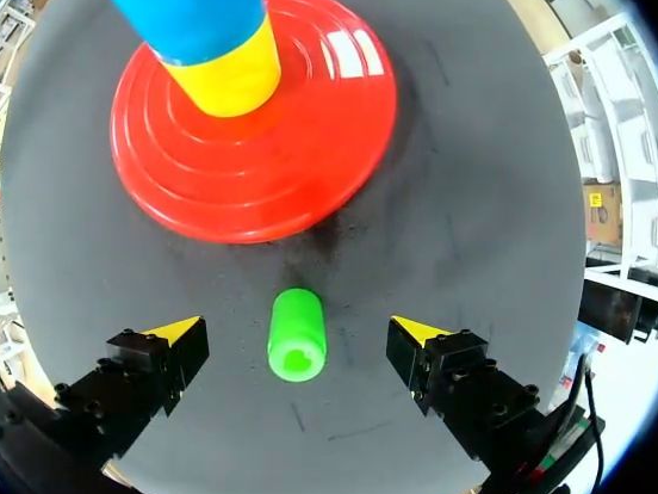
For this image, determine the depth of the point at (320, 25).
Options: 3.8 inches | 6.0 inches
3.8 inches
What's the camera's distance to the point at (135, 79)?
Options: 3.5 inches | 1.7 inches
3.5 inches
Is the point at (130, 117) or is the point at (110, 291) the farther one from the camera?
Options: the point at (130, 117) | the point at (110, 291)
the point at (110, 291)
What's the range from the camera to the point at (348, 390)?
Options: 10.4 inches | 18.4 inches | 5.9 inches | 3.4 inches
5.9 inches
